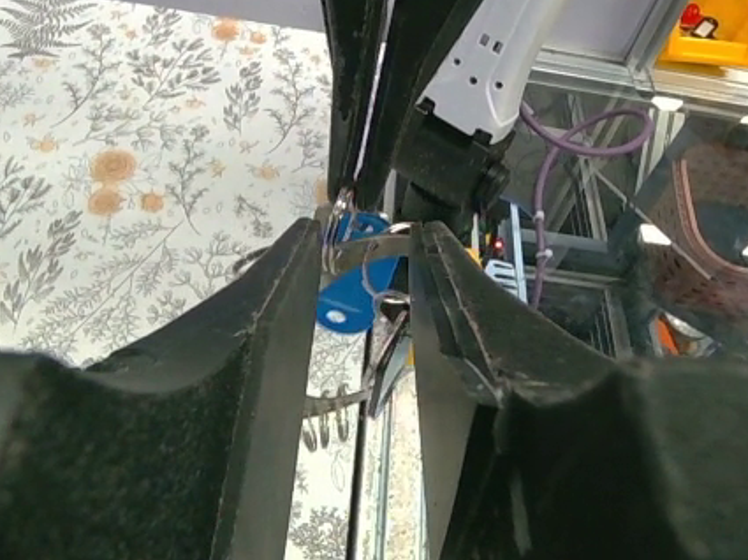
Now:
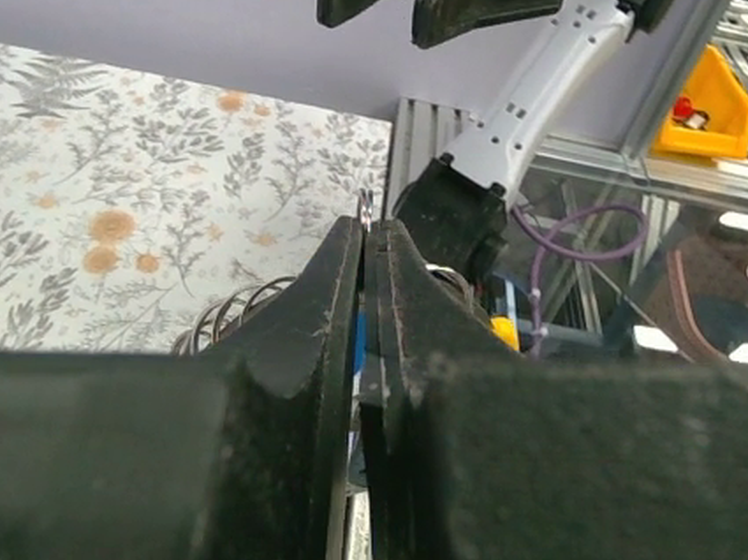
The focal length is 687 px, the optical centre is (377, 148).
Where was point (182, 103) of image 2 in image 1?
[175, 34]
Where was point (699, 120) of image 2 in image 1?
[708, 27]
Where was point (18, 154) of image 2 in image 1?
[13, 96]
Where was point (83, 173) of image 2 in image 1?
[80, 113]
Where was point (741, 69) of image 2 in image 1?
out of view
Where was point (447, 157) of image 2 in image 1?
moved
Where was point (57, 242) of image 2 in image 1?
[60, 185]
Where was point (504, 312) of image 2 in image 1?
[509, 231]
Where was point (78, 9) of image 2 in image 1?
out of view
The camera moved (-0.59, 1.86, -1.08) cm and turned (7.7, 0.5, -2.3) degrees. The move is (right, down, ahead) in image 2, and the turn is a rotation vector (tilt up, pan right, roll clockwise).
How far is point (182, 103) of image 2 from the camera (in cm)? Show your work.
In image 1: (175, 34)
Lens distortion: small
Without the rotation = (175, 34) rotated by (-7.7, -0.5, 2.3) degrees = (174, 119)
Shift in y = 119 − 103 = 16 px
Pixels from centre = 119 − 148 = -29 px
Depth = (focal length × move down − pixels from centre × move ahead) ÷ shift = (687 × 1.86 − (-29) × (-1.08)) ÷ 16 = (1277.82 − 31.32) ÷ 16 = 1246.5 ÷ 16 = 77.9 cm
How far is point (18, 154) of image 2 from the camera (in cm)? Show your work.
In image 1: (13, 96)
Lens distortion: small
Without the rotation = (13, 96) rotated by (-7.7, -0.5, 2.3) degrees = (7, 174)
Shift in y = 174 − 154 = 20 px
Pixels from centre = 174 − 148 = 26 px
Depth = (focal length × move down − pixels from centre × move ahead) ÷ shift = (687 × 1.86 − 26 × (-1.08)) ÷ 20 = (1277.82 − (-28.08)) ÷ 20 = 1305.9 ÷ 20 = 65.3 cm
